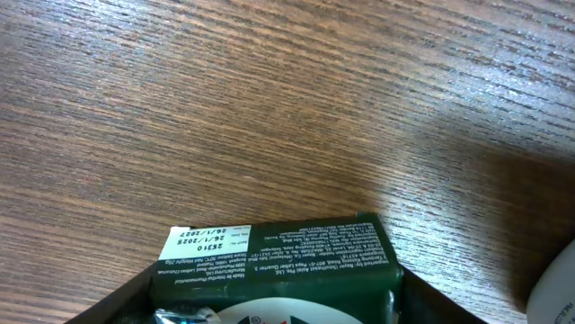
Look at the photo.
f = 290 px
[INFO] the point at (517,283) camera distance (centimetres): 9.8
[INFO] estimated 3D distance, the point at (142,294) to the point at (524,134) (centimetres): 10.4
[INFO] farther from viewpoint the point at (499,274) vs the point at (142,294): point at (499,274)
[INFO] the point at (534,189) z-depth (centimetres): 8.3
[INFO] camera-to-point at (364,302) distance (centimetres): 6.9
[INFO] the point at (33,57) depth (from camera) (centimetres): 7.1
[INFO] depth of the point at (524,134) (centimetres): 7.6
